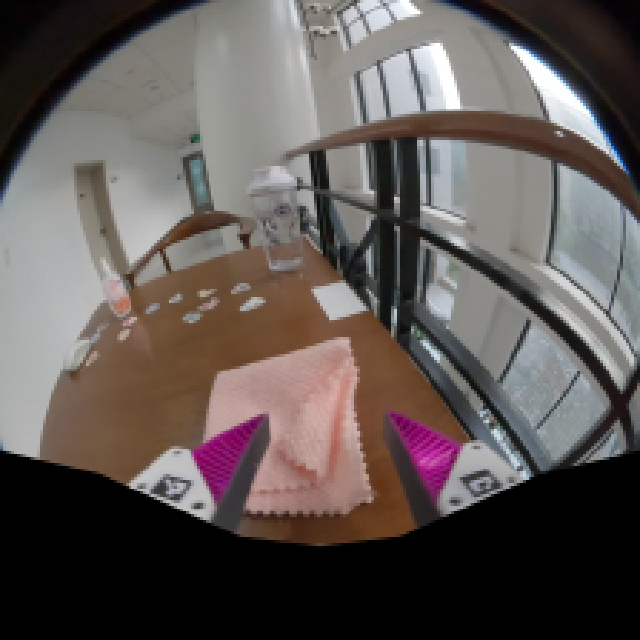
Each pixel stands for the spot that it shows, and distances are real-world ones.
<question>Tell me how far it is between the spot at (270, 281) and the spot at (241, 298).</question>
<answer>0.069 m.</answer>
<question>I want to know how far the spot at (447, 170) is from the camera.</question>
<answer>3.081 m.</answer>
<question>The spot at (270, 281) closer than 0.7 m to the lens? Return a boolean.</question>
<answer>True</answer>
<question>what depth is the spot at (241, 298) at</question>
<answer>0.434 m.</answer>
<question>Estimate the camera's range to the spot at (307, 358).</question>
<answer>0.231 m.</answer>
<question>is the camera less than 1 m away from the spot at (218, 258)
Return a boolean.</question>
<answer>True</answer>
